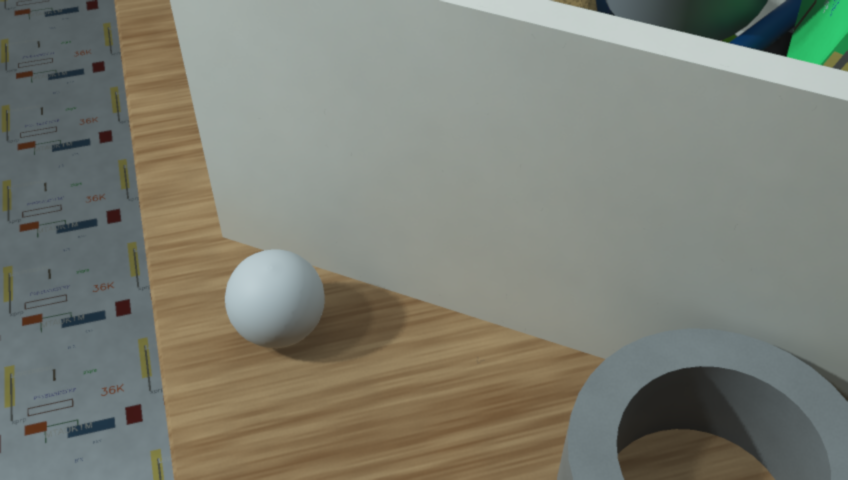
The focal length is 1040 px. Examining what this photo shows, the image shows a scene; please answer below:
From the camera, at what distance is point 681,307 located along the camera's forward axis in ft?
1.354

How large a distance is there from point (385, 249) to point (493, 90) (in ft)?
0.383

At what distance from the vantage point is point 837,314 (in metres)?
0.383

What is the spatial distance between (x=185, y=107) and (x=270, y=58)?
0.177 meters

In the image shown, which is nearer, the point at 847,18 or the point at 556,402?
the point at 847,18

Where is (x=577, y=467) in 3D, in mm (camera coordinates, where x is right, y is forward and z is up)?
(55, 370, -81)

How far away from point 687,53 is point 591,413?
5.39 inches

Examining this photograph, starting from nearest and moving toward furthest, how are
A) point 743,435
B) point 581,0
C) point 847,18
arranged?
point 847,18 < point 743,435 < point 581,0

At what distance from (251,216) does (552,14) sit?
195mm

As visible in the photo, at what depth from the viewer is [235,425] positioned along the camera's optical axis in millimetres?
434

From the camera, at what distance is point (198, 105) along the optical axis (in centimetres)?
43.4

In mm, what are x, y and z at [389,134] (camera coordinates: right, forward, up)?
(-13, 403, 41)

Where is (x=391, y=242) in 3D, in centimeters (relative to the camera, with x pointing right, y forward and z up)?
(-1.4, 45.3, -0.1)

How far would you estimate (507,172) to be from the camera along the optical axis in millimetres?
393

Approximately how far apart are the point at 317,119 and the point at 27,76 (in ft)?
4.908

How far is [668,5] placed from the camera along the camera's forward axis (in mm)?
420

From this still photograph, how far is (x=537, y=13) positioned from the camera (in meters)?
0.341

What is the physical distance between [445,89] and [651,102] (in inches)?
2.94

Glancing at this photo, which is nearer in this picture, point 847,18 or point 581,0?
point 847,18

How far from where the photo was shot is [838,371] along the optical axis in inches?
15.96

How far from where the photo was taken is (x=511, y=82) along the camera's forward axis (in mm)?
360

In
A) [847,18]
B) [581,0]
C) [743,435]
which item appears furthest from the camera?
[581,0]
